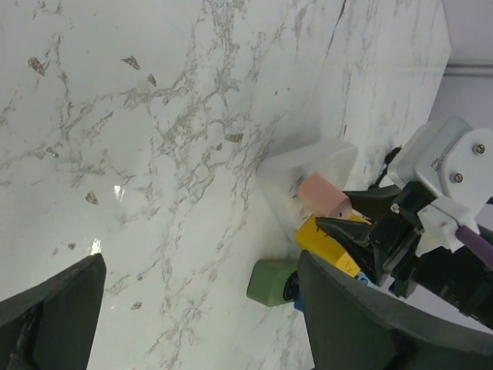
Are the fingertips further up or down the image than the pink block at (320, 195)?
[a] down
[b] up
[a]
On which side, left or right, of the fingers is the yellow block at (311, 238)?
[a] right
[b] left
[a]
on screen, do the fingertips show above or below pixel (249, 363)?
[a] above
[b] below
[a]
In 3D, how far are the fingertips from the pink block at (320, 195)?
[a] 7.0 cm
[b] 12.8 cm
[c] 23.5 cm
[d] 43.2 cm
[c]
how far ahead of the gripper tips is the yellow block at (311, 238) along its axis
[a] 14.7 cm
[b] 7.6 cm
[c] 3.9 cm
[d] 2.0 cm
[a]
